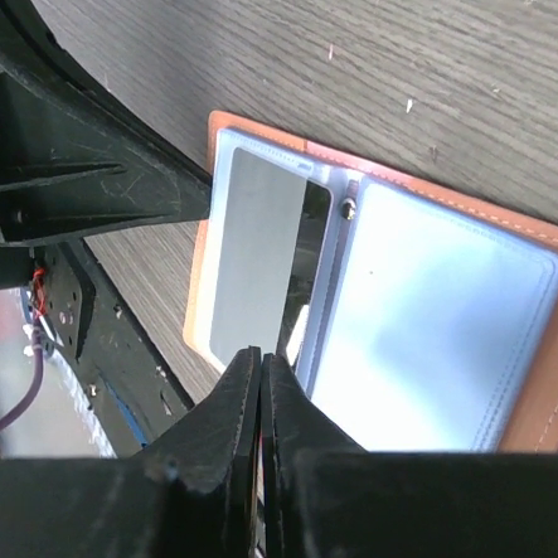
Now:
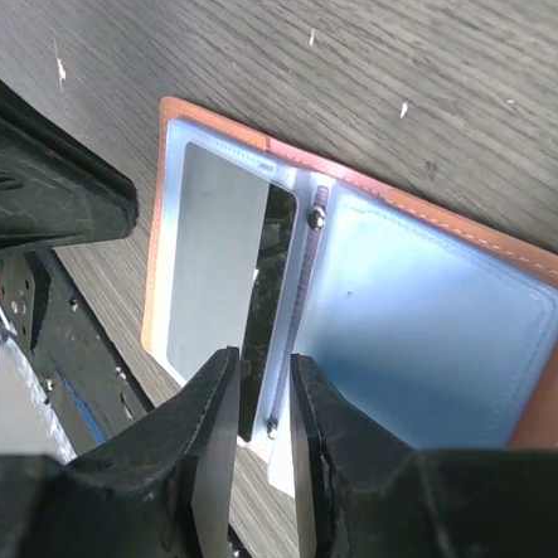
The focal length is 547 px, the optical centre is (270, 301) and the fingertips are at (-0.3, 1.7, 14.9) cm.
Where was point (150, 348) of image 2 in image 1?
[192, 341]
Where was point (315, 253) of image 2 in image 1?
[346, 241]
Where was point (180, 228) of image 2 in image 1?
[226, 226]
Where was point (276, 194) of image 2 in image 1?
[313, 190]
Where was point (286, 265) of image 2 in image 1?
[321, 253]
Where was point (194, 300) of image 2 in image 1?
[236, 291]
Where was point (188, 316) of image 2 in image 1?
[230, 307]
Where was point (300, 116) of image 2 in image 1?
[322, 119]
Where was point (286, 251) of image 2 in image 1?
[321, 240]
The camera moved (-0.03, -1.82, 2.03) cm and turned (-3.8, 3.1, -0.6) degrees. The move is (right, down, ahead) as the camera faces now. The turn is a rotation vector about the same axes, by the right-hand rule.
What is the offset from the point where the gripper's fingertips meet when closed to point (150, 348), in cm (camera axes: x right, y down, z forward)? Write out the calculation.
Same point in image 1: (192, 341)
Lens distortion: small
Corrected for the turn = (192, 341) rotated by (3.8, -3.1, 0.6) degrees = (162, 304)
Disparity in y = 304 − 348 = -44 px
Pixels from centre = 304 − 301 = 3 px
Depth = (focal length × move down − pixels from centre × move ahead) / disparity = (547 × (-1.82) − 3 × 2.03) / (-44) = (-995.54 − 6.09) / (-44) = -1001.63 / (-44) = 22.8 cm
Right of the camera = (x − centre x) × depth / focal length = (150 − 270) × 22.8 / 547 = -5.0 cm
Down from the camera = (y − centre y) × depth / focal length = (348 − 301) × 22.8 / 547 = 2.0 cm
Offset = (right, down, depth) − fingertips = (-5.0, 2.0, 22.8) − (-0.3, 1.7, 14.9) = (-4.7, 0.3, 7.9) cm
Between the fingers? no
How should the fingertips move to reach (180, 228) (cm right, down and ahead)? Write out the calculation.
Same point in image 1: (226, 226)
Lens distortion: small
Corrected for the turn = (226, 226) rotated by (3.8, -3.1, 0.6) degrees = (196, 187)
Disparity in y = 187 − 228 = -41 px
Pixels from centre = 187 − 301 = -114 px
Depth = (focal length × move down − pixels from centre × move ahead) / disparity = (547 × (-1.82) − (-114) × 2.03) / (-41) = (-995.54 − (-231.42)) / (-41) = -764.12 / (-41) = 18.6 cm
Right of the camera = (x − centre x) × depth / focal length = (180 − 270) × 18.6 / 547 = -3.1 cm
Down from the camera = (y − centre y) × depth / focal length = (228 − 301) × 18.6 / 547 = -2.5 cm
Offset = (right, down, depth) − fingertips = (-3.1, -2.5, 18.6) − (-0.3, 1.7, 14.9) = (-2.8, -4.2, 3.7) cm
Between the fingers? no
